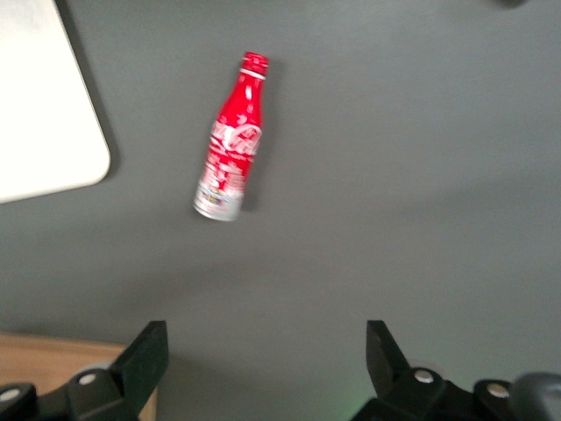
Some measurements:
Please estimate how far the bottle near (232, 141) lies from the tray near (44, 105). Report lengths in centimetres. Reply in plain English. The bottle near (232, 141) and the tray near (44, 105) sit about 22 cm from each other.
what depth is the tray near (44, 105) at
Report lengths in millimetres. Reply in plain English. The tray near (44, 105) appears at a camera distance of 381 mm.
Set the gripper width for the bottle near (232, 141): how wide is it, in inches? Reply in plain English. The true width of the bottle near (232, 141) is 2 in.
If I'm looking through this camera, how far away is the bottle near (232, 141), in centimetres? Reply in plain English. The distance from the camera to the bottle near (232, 141) is 37 cm.
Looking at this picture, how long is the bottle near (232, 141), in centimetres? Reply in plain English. Judging from the image, the bottle near (232, 141) is about 19 cm long.
